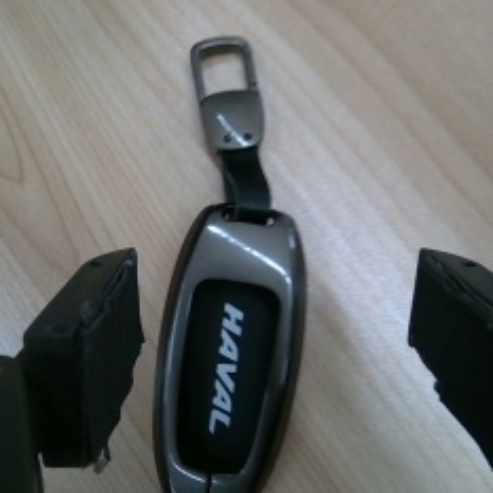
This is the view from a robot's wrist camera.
Query: Determine whether the metal clip is wider than 9 mm. Return a boolean.
Result: True
Query: width of the short black strap near (x=248, y=195)? Tell me briefly.
Result: 12 mm, roughly.
Query: The short black strap near (x=248, y=195) is how far from the camera? Tell me briefly.
Result: 138 mm from the camera.
Query: Checking: how far is the metal clip from my camera right now? Tell me briefly.
Result: Maybe 150 mm.
